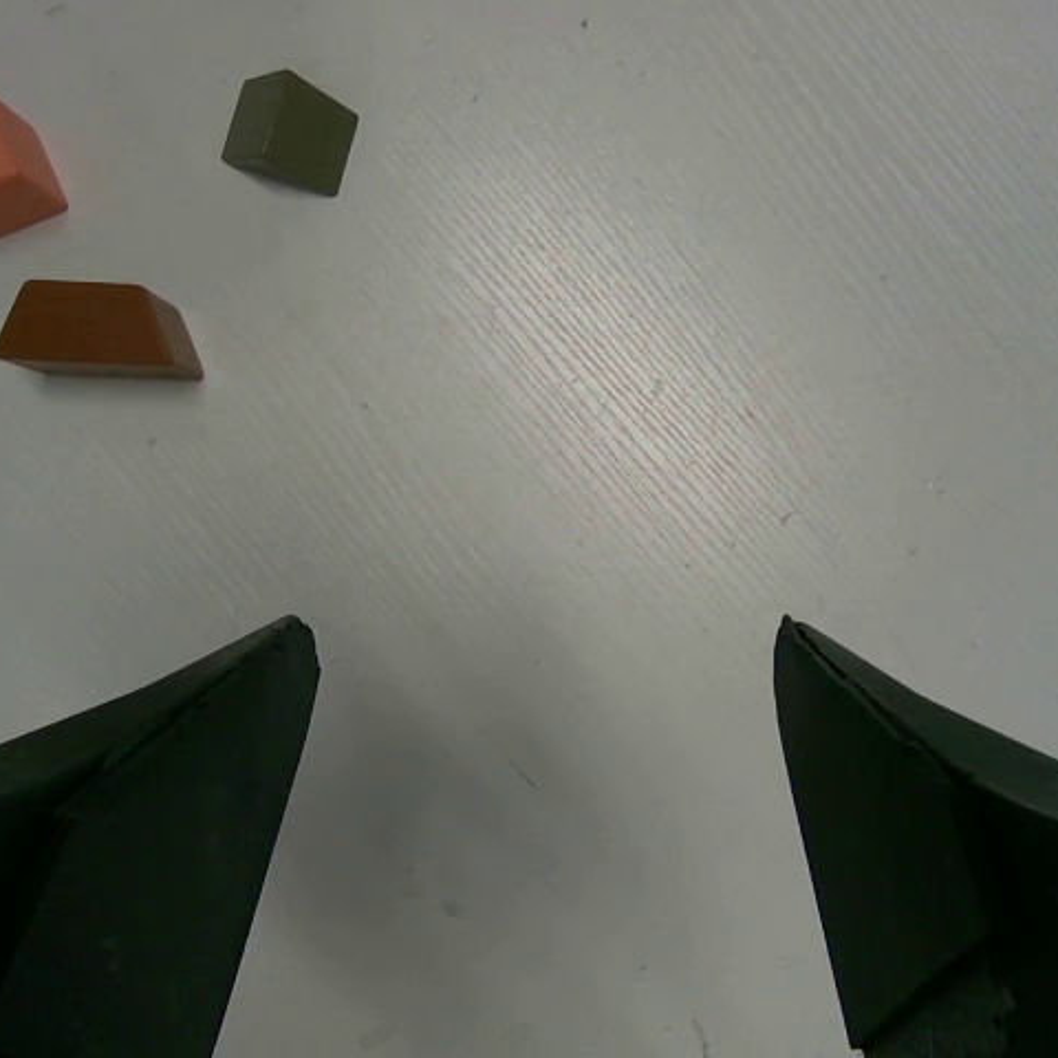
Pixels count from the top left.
Is the dark brown block @ [67, 329] narrow enough to be grasped by fingers that can open only to 60 millimetres? Yes or no?
Answer: yes
Does the dark brown block @ [67, 329] need to be pushed right or left to be horizontally centred in the photo?
Answer: right
